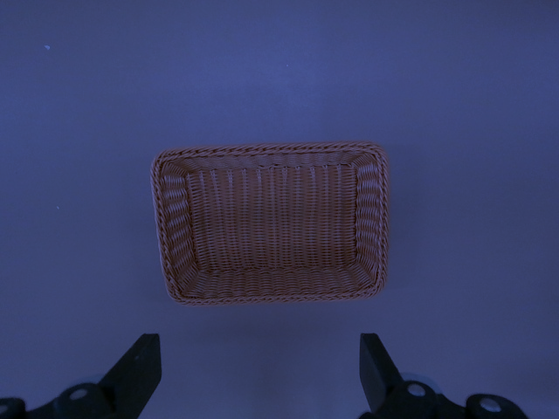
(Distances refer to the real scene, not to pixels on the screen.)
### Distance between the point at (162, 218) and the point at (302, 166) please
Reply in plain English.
Taking depth into account, the point at (162, 218) and the point at (302, 166) are 22.6 cm apart.

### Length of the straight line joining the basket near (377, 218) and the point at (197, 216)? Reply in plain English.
The estimated distance from the point at (197, 216) to the basket near (377, 218) is 28.5 cm.

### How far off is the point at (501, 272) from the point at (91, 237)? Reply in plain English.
The Euclidean distance from the point at (91, 237) to the point at (501, 272) measures 70.8 cm.

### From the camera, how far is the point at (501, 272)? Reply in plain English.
The photo places the point at (501, 272) at a depth of 59.0 cm.

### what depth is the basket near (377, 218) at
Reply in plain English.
In camera coordinates, the basket near (377, 218) has a depth of 50.9 cm.

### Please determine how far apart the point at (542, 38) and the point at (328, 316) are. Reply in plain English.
In the real scene, the point at (542, 38) and the point at (328, 316) are separated by 55.5 cm, point to point.

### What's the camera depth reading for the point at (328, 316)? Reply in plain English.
The depth at the point at (328, 316) is 59.9 cm.

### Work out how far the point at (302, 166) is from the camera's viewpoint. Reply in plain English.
From the viewpoint of this photo, the point at (302, 166) is 53.5 cm away.

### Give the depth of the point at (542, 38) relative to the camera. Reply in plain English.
From the viewpoint of this photo, the point at (542, 38) is 51.3 cm away.

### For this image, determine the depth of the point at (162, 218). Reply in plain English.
Relative to the camera, the point at (162, 218) sits at a depth of 49.4 cm.

